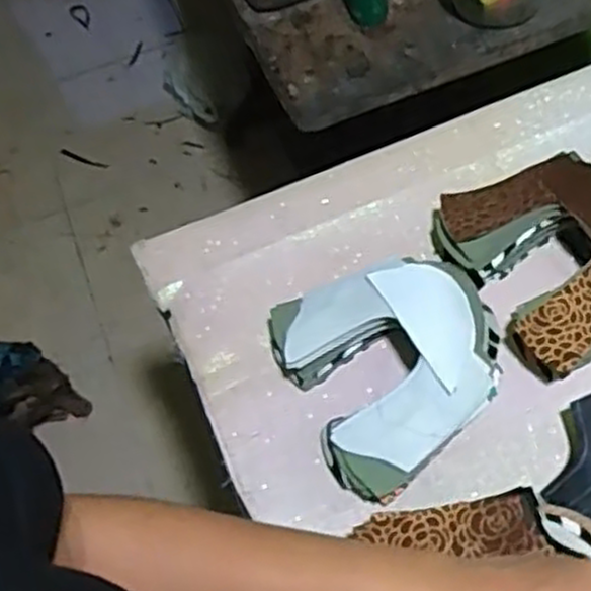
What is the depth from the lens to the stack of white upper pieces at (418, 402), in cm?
60.2
